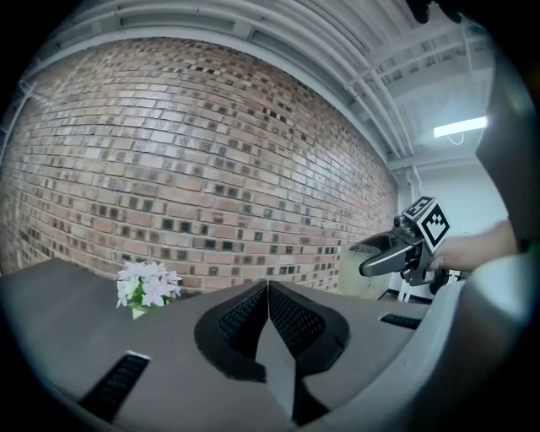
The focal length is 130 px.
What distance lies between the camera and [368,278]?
16.0 cm

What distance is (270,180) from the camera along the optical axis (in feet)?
2.111

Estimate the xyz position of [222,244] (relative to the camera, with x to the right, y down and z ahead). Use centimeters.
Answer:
(-20.9, 12.9, 53.7)

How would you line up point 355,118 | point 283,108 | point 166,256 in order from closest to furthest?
1. point 166,256
2. point 283,108
3. point 355,118

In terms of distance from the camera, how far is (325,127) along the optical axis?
87.2cm

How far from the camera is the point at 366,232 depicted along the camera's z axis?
116.0cm

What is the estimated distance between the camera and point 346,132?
103.2cm

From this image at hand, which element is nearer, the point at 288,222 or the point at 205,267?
the point at 205,267

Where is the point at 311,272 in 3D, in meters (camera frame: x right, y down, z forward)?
(0.281, 0.385, 0.781)

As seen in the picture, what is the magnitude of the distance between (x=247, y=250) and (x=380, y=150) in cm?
244.2

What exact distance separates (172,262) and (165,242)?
90 mm

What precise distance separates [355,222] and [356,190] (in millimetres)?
303

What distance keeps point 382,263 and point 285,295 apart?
17.9cm

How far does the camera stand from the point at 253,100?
23.43 inches

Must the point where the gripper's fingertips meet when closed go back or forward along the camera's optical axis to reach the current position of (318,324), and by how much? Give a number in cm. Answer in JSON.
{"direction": "back", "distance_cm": 6.5}

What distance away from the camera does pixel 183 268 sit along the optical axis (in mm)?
458

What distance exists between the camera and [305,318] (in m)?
0.055

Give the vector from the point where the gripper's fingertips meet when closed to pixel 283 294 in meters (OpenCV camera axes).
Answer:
(0.001, 0.001, -0.032)

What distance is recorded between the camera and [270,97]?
0.646m

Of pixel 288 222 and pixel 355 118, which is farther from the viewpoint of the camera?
pixel 355 118

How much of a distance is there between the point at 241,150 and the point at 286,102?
0.540 m

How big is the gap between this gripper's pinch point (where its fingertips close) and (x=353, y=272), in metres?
0.155

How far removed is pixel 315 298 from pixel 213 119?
74.0 centimetres

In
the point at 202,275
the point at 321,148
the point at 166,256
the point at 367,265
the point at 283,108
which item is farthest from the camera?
the point at 321,148

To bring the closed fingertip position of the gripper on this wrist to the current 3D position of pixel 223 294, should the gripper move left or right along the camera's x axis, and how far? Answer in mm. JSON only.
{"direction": "left", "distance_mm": 38}

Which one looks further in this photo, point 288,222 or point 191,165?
point 288,222

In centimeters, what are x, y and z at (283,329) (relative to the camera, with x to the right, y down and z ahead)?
(0.9, 7.9, 7.0)
